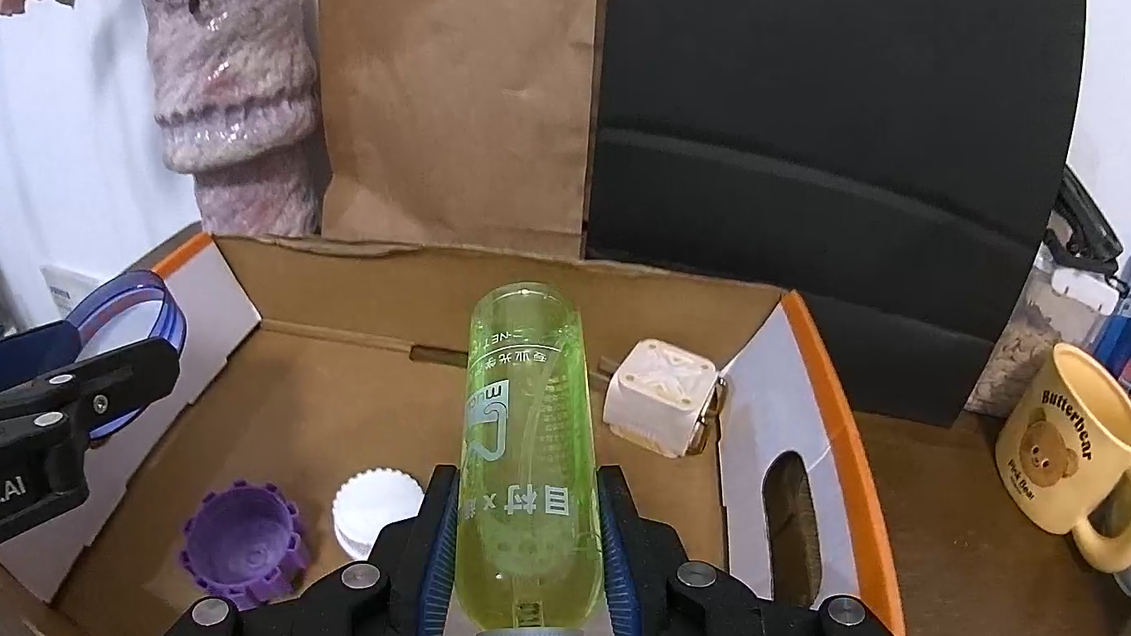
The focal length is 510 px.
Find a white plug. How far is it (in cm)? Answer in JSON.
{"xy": [659, 396], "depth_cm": 21.2}
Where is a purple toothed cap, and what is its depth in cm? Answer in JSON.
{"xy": [241, 541], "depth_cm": 16.4}
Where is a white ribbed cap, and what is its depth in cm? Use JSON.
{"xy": [377, 499], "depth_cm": 18.3}
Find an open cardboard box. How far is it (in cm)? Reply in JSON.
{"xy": [808, 363], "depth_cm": 17.9}
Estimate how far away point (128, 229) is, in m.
0.544
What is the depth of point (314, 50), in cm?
31.4
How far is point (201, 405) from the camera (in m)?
0.238
